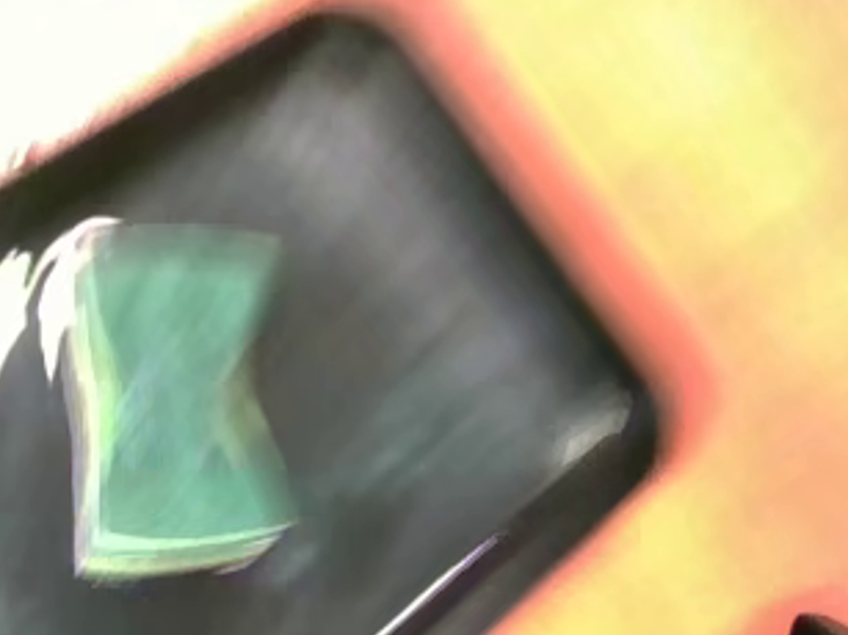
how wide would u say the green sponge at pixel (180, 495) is Just about 5.4 centimeters.
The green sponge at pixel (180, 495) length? around 10.8 centimeters
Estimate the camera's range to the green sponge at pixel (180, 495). Roughly 27.1 centimeters from the viewpoint.
